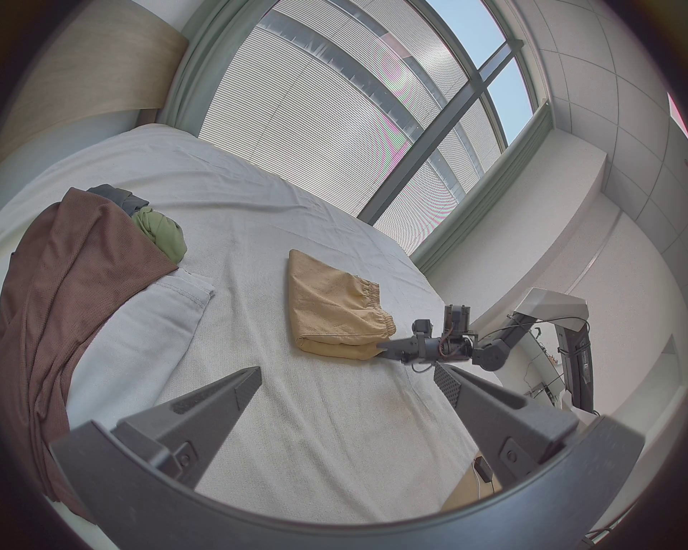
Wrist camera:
(1) Along the viewing direction, how far away is the point at column 509, row 292?
Solution: Approx. 150.2 cm
(2) Between the point at column 420, row 145 and the point at column 211, row 374, which is nearer the lens?
Solution: The point at column 211, row 374
(3) How much extra distance from the camera does the point at column 252, row 212 have compared with the point at column 269, row 252?
Solution: Approx. 7.5 cm
(4) Measure how far the point at column 380, row 230 and the point at column 420, row 145 are from each other.
Solution: Approx. 78.3 cm
(5) Would the point at column 358, row 231 be farther from the viewpoint than the point at column 380, row 230? True or false?
Solution: False
